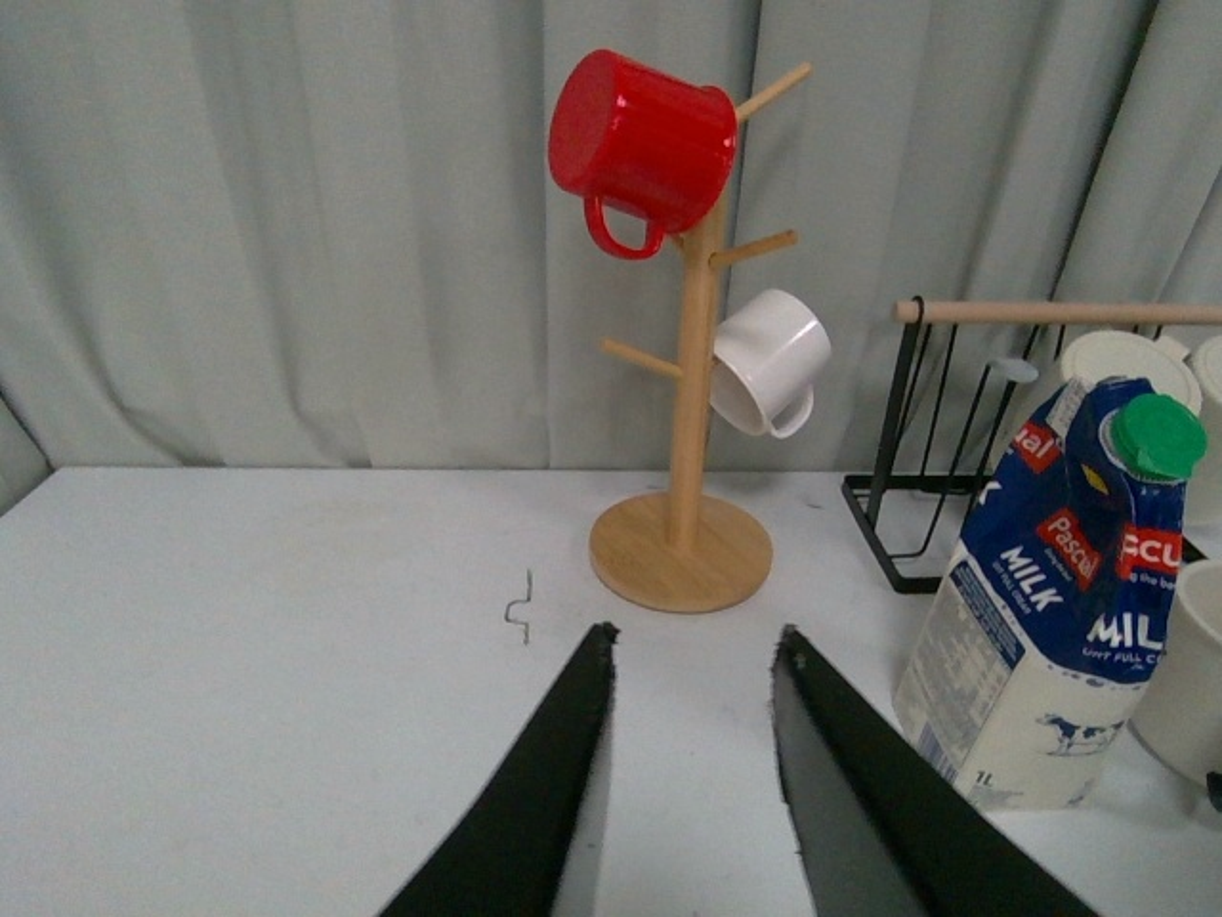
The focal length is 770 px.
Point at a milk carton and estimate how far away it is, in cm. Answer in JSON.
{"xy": [1051, 595], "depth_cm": 30.8}
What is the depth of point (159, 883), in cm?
32.2
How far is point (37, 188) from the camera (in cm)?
47.1
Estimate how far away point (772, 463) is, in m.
0.619
